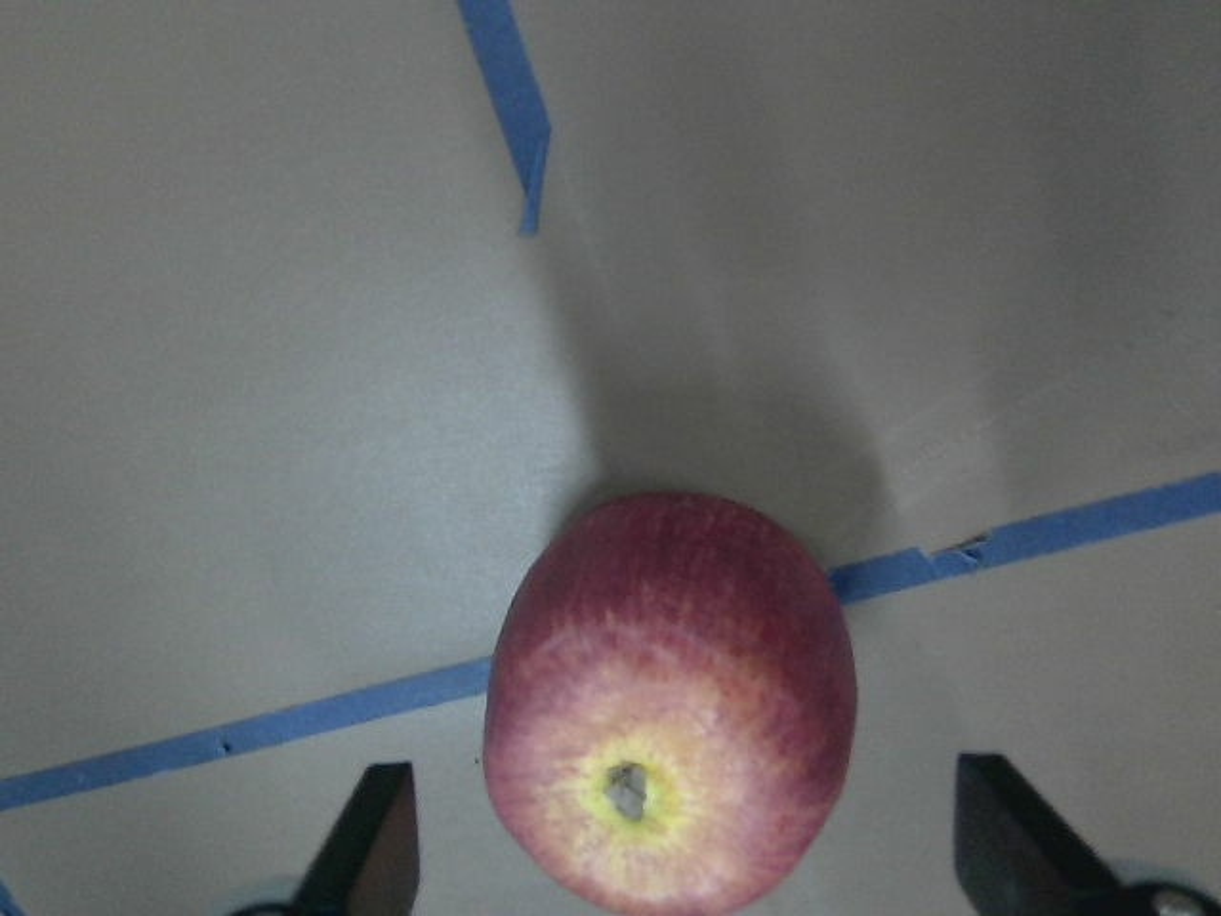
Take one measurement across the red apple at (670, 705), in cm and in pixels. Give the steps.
Physical size ≈ 7.0 cm
Opposite edges: (490, 677), (852, 734)
Size in pixels = sqrt((852 - 490)^2 + (734 - 677)^2) = 366 px
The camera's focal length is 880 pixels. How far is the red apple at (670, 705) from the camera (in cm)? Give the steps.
Depth = focal length * physical size / size in pixels = 880 * 7.0 / 366 = 16.8 cm
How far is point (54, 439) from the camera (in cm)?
21.4
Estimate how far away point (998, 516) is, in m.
0.197
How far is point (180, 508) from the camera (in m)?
0.217
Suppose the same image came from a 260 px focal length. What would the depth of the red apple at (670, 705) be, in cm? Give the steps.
Depth = focal length * physical size / size in pixels = 260 * 7.0 / 366 = 5.0 cm
